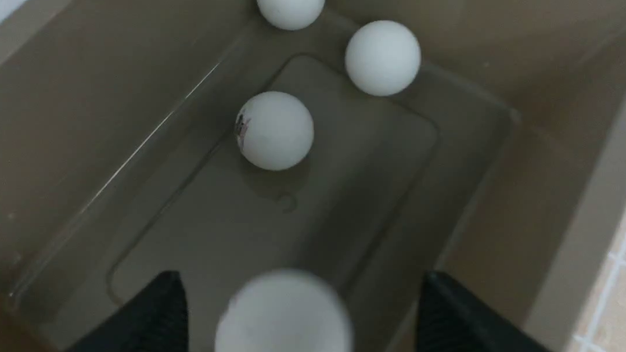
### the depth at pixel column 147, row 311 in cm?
9.4

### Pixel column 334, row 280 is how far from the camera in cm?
26.1

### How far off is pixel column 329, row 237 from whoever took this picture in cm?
27.0

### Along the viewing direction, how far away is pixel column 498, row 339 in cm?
8.7

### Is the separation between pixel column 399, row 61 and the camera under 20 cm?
No.

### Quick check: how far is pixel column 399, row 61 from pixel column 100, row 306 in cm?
19.5

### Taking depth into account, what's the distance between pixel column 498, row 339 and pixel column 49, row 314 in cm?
22.4

